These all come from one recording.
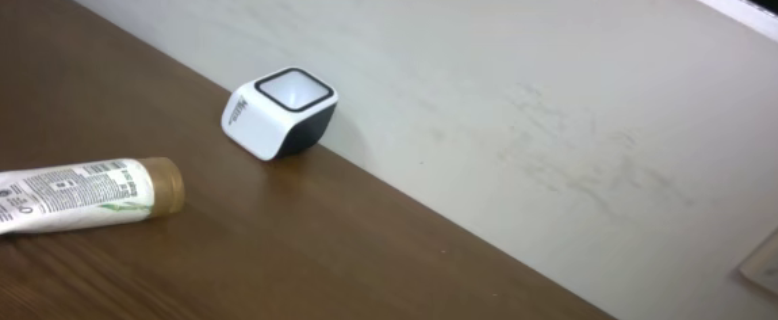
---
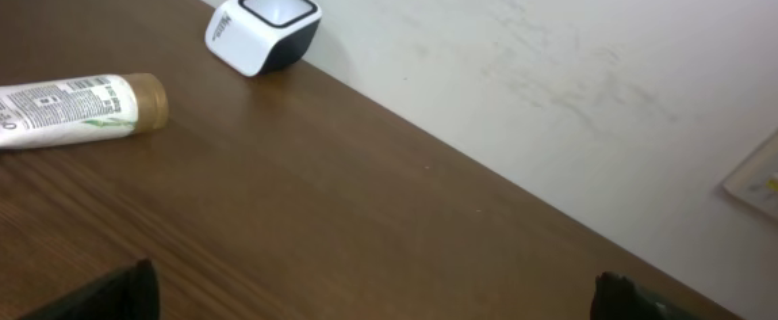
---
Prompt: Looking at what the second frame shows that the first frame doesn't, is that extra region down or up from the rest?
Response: down

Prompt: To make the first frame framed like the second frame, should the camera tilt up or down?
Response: down

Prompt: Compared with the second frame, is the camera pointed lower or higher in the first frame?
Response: higher

